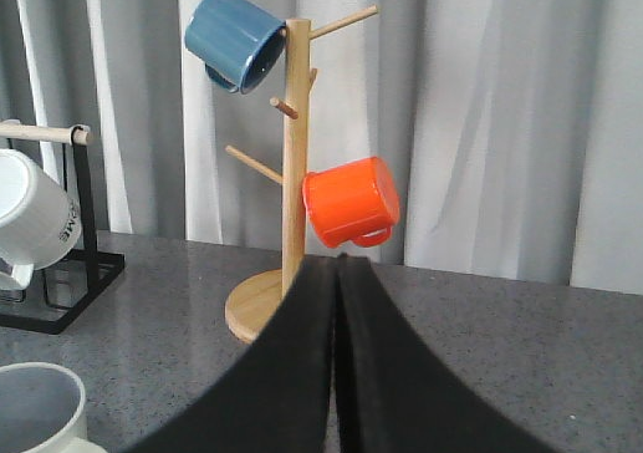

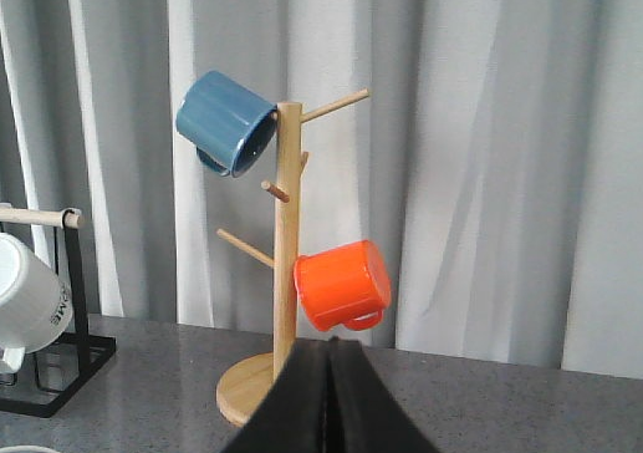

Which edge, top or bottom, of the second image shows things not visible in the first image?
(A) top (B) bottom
A
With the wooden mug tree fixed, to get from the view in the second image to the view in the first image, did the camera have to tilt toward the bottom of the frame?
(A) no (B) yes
B
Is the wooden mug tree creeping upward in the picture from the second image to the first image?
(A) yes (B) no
A
